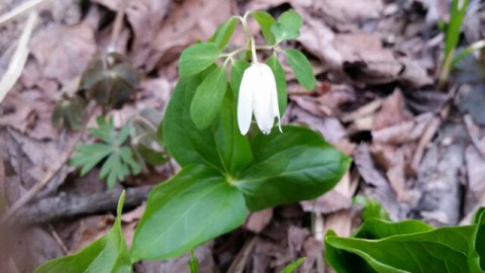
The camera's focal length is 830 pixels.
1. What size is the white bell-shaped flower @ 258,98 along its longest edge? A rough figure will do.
Approximately 0.02 m.
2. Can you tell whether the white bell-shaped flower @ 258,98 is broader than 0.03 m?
No.
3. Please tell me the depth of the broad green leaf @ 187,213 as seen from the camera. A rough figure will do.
Approximately 0.30 m.
